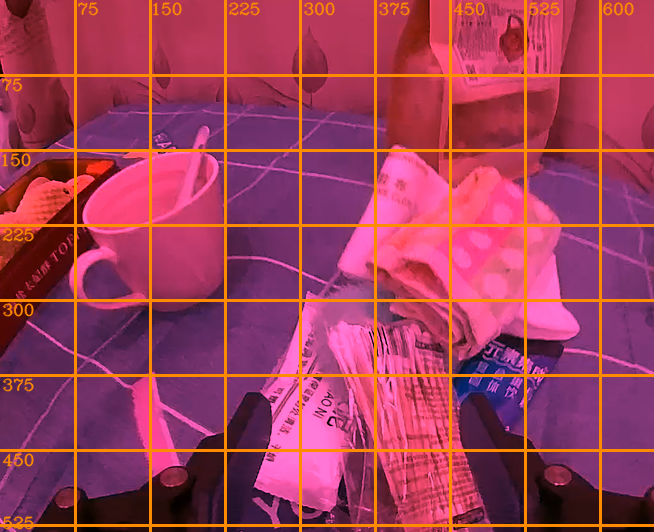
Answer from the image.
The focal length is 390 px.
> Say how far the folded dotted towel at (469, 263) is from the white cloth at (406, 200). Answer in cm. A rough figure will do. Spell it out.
five centimetres
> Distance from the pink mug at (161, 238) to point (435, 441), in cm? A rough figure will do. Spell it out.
eighteen centimetres
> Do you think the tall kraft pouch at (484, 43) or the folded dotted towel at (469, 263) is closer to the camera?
the folded dotted towel
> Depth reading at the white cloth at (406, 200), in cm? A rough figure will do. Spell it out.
twenty-one centimetres
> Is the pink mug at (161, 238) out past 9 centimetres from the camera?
yes
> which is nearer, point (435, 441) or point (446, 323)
point (435, 441)
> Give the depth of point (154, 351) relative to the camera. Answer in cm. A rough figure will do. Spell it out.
twenty-two centimetres
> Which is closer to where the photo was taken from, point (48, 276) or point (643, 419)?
point (643, 419)
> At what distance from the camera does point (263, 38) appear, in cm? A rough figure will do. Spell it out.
forty-six centimetres
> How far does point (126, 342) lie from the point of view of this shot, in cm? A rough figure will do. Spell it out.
twenty-three centimetres
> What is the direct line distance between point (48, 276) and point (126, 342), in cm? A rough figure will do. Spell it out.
twelve centimetres
